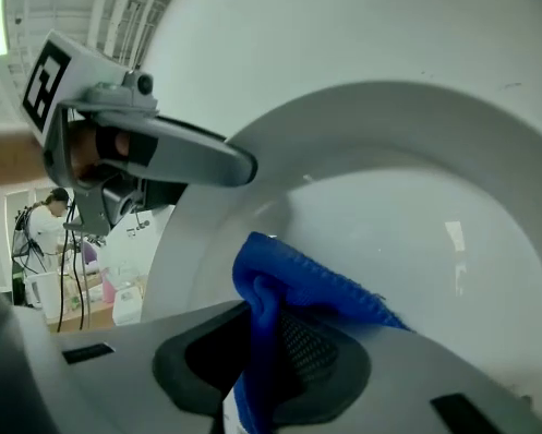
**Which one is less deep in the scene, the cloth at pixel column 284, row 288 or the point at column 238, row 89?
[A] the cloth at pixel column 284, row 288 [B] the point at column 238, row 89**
A

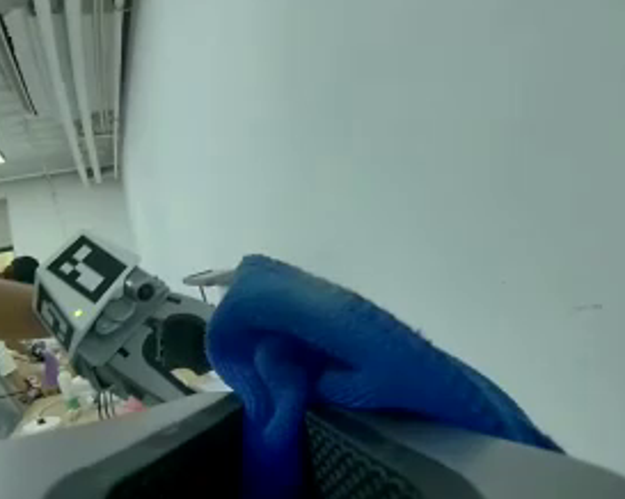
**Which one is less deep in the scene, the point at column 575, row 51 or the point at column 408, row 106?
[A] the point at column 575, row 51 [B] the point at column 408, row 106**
A

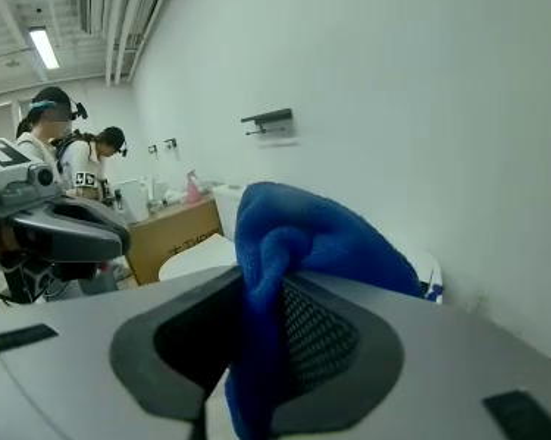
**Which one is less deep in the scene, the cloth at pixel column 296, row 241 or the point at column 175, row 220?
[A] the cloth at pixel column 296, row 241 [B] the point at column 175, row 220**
A

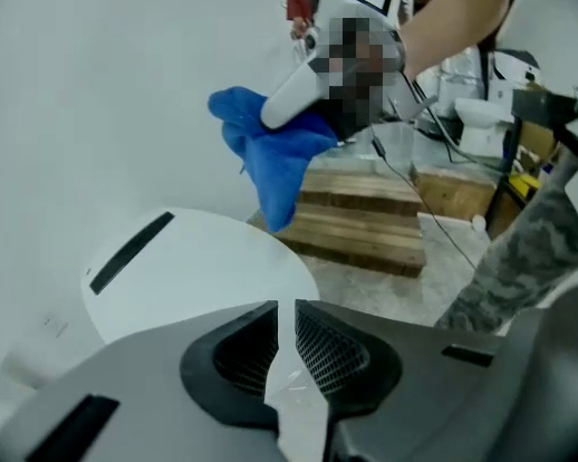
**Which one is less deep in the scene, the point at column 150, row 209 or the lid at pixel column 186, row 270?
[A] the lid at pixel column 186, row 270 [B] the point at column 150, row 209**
A

